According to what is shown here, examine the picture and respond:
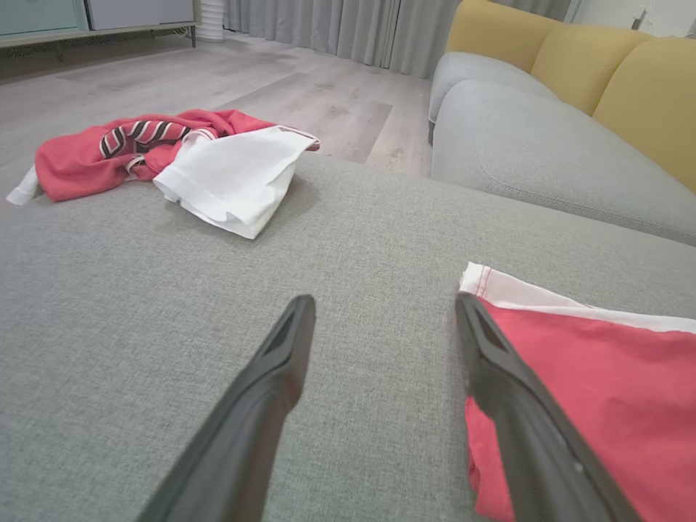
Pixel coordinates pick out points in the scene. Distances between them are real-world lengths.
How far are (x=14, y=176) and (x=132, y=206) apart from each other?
1.058 meters

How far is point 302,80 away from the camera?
96.40 inches

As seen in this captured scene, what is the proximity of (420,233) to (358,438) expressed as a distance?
192 mm

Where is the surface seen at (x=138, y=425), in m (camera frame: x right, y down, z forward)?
(-0.098, 0.077, 0.169)

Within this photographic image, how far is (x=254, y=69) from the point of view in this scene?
8.087 feet

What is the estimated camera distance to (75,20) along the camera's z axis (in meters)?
1.766

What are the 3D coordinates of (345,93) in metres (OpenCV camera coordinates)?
(-0.011, -1.081, 2.336)

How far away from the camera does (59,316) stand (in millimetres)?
211

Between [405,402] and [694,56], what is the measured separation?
1.392 metres

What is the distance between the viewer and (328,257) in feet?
0.890

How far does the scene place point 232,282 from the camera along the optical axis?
241 mm

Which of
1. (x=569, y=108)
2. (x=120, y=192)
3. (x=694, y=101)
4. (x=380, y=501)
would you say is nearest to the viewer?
(x=380, y=501)

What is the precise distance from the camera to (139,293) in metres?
0.228

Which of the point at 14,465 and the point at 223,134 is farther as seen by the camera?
the point at 223,134

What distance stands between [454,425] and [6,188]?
1.284m

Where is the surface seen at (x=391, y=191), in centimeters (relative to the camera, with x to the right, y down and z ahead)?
(4.8, -7.5, 38.4)

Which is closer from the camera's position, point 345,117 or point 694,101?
point 694,101

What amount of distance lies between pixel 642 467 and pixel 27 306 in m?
0.354

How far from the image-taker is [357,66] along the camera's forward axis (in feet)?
10.687

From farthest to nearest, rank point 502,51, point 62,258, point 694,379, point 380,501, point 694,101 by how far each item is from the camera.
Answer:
point 502,51 → point 694,101 → point 62,258 → point 694,379 → point 380,501

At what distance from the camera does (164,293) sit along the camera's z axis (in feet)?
0.755

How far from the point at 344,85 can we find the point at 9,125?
1857 millimetres

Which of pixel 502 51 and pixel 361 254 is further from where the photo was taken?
pixel 502 51
